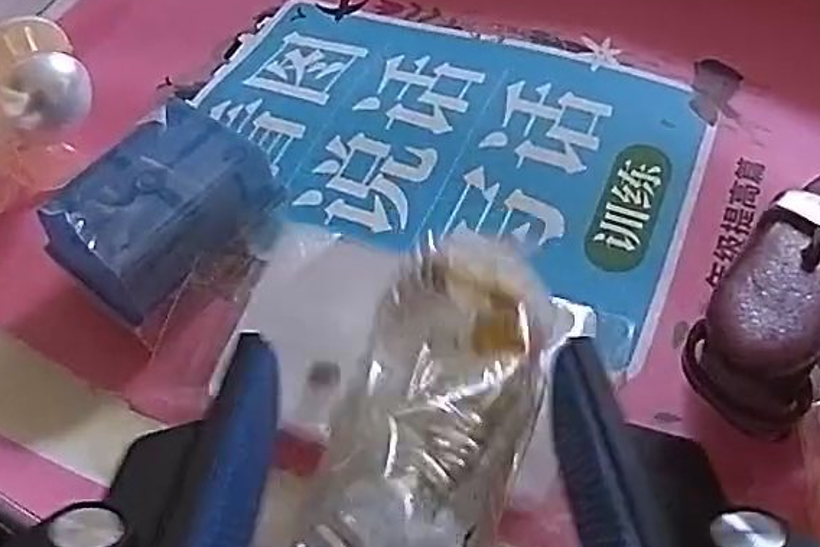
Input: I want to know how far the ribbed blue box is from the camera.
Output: 16.6 cm
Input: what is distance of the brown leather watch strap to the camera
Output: 9.3 cm
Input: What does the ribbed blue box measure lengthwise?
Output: 4.4 cm
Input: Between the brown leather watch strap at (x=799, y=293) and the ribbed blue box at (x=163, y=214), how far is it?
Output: 11.7 cm
